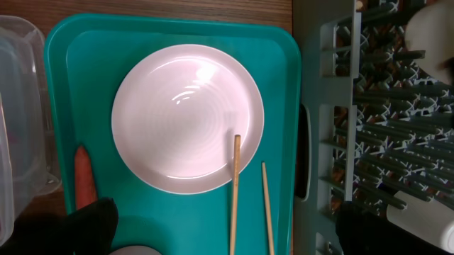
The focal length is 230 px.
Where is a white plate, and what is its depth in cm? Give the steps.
Position in the image: (188, 103)
Edge pixels: (112, 119), (263, 119)
Span in pixels = 263 - 112 = 151 px
Physical span: about 18.6 cm
Distance = focal length * physical span / span in pixels = 230 * 18.6 / 151 = 28.3 cm
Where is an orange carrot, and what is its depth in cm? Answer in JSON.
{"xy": [86, 188], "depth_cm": 26.5}
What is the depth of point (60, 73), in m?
0.25
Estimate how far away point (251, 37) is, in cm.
30.6
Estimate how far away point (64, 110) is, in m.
0.25
